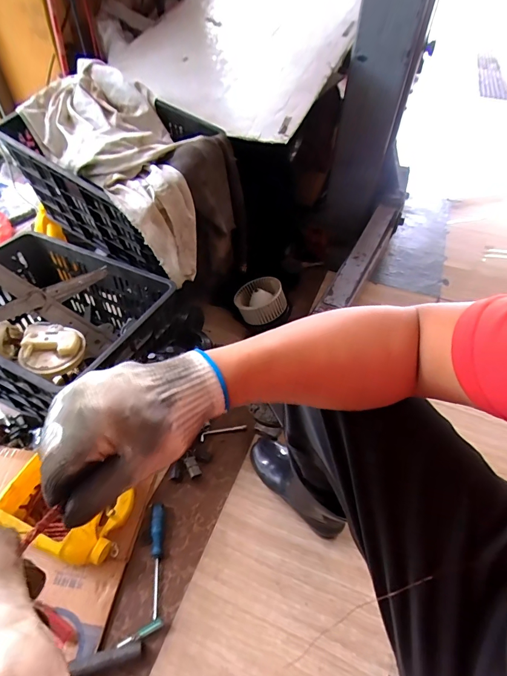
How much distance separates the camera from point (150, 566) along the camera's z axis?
68.7 cm

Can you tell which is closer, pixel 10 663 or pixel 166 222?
pixel 10 663

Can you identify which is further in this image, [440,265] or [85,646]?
[440,265]

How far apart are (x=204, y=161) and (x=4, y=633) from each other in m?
0.86

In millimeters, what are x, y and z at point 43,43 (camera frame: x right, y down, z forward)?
(-735, -1032, 1252)

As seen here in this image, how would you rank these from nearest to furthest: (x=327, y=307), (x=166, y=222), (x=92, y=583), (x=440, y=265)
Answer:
1. (x=92, y=583)
2. (x=166, y=222)
3. (x=327, y=307)
4. (x=440, y=265)

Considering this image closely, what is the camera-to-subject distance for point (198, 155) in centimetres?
81.8

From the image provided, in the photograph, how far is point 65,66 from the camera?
1.23 meters

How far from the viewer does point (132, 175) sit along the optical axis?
0.82 m

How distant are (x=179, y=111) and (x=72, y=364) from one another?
2.228 ft

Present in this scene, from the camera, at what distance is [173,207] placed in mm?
796

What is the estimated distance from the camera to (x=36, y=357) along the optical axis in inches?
27.40

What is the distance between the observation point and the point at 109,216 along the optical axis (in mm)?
865

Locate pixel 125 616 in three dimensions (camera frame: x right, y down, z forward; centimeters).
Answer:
(-22.8, 49.6, 63.5)

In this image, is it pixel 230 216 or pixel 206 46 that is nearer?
pixel 230 216

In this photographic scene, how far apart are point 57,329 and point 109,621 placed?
1.801ft

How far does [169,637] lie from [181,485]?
0.839 feet

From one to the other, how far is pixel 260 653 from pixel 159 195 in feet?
2.92

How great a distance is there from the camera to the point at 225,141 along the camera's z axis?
2.815 ft

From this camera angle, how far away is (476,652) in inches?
12.47

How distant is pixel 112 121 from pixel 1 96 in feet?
3.28

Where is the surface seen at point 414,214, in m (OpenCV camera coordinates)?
(0.869, -0.663, 1.924)

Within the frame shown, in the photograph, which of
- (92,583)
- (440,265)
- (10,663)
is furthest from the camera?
(440,265)
